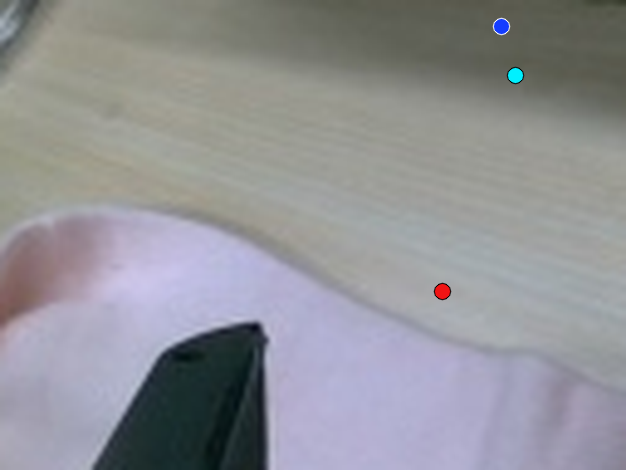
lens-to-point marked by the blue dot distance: 211 mm.
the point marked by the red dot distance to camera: 185 mm.
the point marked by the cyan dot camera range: 202 mm.
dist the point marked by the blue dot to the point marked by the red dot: 58 mm.
